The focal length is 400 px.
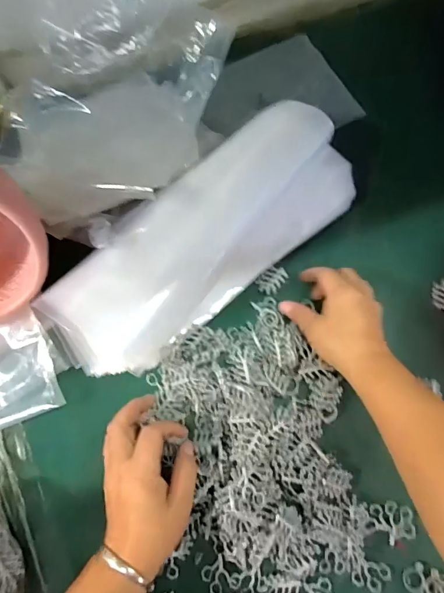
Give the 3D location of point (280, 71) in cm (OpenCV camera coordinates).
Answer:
(7.6, -29.3, 52.2)

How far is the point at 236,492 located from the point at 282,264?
240 mm

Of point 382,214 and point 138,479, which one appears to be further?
point 382,214

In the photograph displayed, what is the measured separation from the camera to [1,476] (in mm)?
386

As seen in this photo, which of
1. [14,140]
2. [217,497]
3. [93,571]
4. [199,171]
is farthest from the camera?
[14,140]

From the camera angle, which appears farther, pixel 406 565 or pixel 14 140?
pixel 14 140

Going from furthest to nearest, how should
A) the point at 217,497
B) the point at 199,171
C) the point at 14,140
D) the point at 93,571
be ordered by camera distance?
the point at 14,140, the point at 199,171, the point at 217,497, the point at 93,571

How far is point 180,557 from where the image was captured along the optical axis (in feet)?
1.207

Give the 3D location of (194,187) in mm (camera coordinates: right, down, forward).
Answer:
(-27, -108, 398)

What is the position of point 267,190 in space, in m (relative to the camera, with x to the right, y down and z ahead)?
(0.047, -0.109, 0.411)

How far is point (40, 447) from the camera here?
0.396 metres

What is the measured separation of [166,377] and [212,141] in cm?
28.4

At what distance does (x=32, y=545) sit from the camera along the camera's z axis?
1.228 ft

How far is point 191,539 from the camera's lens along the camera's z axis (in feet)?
1.221

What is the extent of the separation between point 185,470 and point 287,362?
0.143m

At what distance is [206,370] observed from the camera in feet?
1.342

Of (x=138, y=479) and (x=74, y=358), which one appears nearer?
(x=138, y=479)

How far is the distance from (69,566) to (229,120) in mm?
510

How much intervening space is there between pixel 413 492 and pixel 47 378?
330 mm

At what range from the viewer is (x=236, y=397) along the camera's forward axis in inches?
15.12

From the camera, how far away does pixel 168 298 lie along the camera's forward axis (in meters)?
0.383

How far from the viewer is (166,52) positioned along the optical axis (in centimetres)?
47.1
